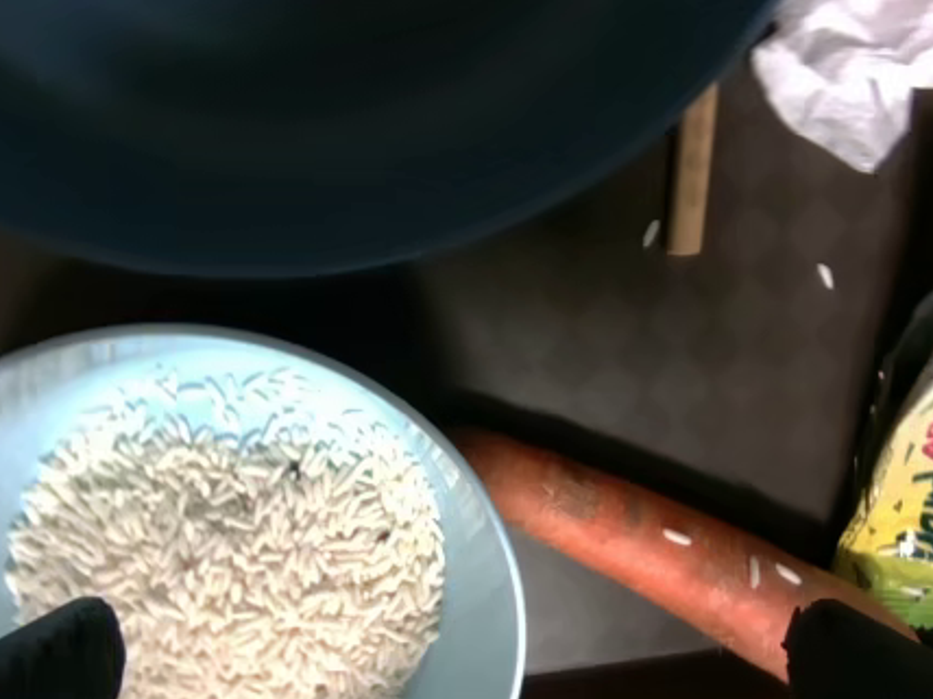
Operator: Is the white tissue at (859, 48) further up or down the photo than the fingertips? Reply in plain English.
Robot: In the photo, the white tissue at (859, 48) appears further up.
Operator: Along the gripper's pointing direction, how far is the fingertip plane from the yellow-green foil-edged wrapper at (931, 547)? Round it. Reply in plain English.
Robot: 0.08 m.
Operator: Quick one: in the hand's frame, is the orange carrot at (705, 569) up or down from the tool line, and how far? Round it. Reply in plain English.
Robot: The up/down offset of the orange carrot at (705, 569) from the tool axis, in the end effector's frame, is 0.04 m down.
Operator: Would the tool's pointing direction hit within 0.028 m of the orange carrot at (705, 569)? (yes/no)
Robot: no
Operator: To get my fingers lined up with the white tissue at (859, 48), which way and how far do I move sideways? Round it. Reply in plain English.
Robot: It comes to 0.08 m to the right.
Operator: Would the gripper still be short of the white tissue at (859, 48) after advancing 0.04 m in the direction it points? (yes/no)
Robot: yes
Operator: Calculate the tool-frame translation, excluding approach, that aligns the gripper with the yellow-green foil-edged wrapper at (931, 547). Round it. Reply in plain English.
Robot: It's 0.12 m to the right and 0.05 m down.
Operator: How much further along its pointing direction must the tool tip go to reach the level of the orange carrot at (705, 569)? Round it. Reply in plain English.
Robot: Around 0.06 m to go.
